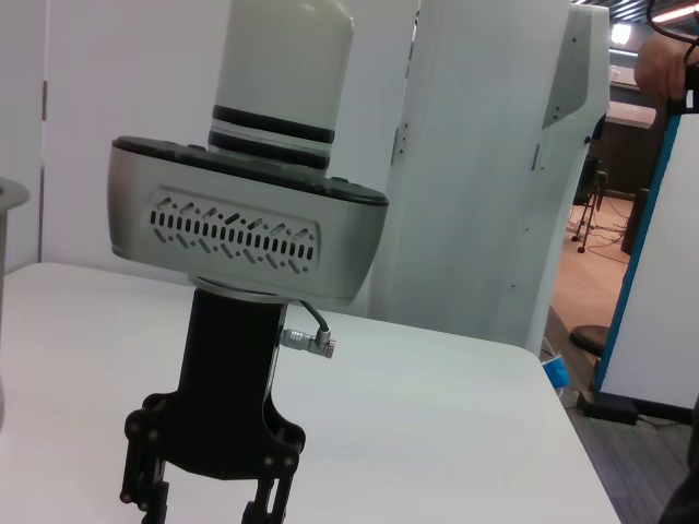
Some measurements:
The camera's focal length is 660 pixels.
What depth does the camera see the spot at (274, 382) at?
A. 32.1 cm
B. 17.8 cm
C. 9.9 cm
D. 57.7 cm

D

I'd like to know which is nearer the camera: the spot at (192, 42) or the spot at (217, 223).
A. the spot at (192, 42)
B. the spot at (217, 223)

B

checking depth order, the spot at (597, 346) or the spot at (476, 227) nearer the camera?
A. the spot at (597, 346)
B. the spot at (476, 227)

B

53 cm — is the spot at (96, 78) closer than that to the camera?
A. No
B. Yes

A

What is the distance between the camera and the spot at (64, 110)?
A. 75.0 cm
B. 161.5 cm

A

